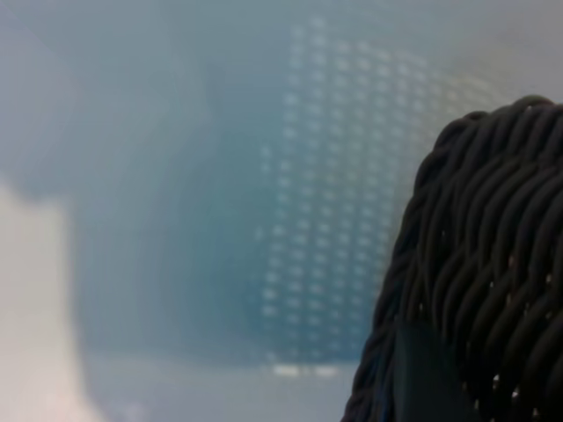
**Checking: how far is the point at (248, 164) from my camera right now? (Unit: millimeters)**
151 mm, roughly.

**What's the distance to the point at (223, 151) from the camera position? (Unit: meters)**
Its depth is about 0.145 m.

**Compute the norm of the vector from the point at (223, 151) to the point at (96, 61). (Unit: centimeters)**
~4.4 cm

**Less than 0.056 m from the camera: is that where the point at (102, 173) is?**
no

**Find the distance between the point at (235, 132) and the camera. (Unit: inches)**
That's 5.8 in.

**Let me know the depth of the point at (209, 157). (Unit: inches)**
Approximately 5.6 in.

